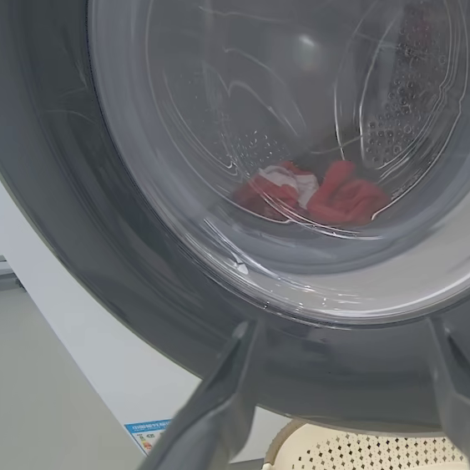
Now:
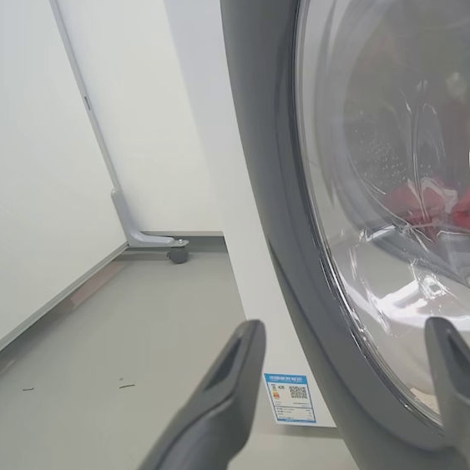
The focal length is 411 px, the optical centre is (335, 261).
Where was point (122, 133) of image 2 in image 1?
out of view
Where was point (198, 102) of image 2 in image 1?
out of view
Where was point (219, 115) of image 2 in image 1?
out of view
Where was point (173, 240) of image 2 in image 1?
hidden
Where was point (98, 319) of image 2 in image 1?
out of view
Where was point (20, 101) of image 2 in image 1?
out of view
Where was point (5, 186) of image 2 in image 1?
out of view
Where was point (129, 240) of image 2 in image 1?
out of view
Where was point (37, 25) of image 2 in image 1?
out of view
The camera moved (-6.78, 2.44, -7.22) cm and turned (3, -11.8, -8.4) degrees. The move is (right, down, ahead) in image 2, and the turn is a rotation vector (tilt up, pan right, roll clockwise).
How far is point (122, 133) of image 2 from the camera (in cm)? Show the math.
Match in image 1: out of view, so can't triangulate
Depth by eye ≈ 103.5 cm
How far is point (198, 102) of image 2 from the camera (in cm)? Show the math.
Match in image 1: out of view, so can't triangulate
Depth by eye ≈ 38.0 cm
